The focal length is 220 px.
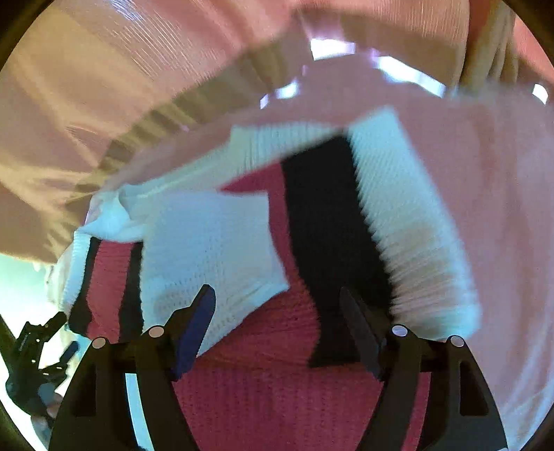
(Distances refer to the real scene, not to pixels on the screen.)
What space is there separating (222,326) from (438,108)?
0.952ft

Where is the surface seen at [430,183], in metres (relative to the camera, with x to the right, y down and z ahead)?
(0.119, -0.034, 0.135)

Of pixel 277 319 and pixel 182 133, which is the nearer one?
pixel 277 319

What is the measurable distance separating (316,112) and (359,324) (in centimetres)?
20.4

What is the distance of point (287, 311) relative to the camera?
0.135m

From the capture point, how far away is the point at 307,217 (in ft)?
0.514

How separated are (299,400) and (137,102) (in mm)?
324

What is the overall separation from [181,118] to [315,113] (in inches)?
6.59

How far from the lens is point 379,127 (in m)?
0.164

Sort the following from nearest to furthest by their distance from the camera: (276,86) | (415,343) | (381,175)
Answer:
(415,343), (381,175), (276,86)

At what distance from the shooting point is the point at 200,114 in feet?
0.780

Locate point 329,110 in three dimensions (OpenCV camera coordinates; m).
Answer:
(0.055, -0.121, 0.200)

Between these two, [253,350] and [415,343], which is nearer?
[415,343]

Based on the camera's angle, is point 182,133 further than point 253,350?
Yes

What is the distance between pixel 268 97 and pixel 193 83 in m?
0.096

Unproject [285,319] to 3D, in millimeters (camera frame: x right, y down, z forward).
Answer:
(6, 62, 133)

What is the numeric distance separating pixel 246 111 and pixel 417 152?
20.0cm

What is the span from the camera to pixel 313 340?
0.401 ft

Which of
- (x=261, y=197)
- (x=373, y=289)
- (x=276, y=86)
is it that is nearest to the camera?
(x=373, y=289)

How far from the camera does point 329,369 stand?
110 millimetres

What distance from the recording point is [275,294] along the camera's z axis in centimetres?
14.1

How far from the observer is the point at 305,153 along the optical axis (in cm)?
17.9

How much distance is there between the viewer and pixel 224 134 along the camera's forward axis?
0.237 meters
